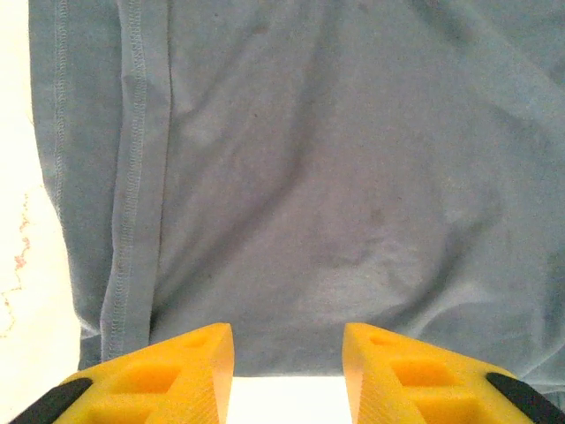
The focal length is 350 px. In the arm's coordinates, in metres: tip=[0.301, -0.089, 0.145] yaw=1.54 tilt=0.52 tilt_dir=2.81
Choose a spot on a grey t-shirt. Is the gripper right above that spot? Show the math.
Grey t-shirt: at (285, 170)
Going straight down, the gripper lands at: (254, 276)
Gap right in the image ≈ 0.020 m
Gap up in the image ≈ 0.067 m
Image right, in the arm's axes = (cos(yaw), sin(yaw)) = (cos(1.54), sin(1.54)) = (0.031, 1.000)
Image up, in the arm's axes = (-sin(yaw), cos(yaw)) = (-1.000, 0.031)
Move = gap right × image right + gap up × image up = 0.020 × (0.031, 1.000) + 0.067 × (-1.000, 0.031) = (-0.066, 0.022) m
Goal = tip + move = (0.301, -0.089) + (-0.066, 0.022) = (0.235, -0.067) m
Length of the move = √((-0.066)² + 0.022²) = 0.070 m
Lined up (within 0.02 m)? 0.070 ≥ 0.02, so no
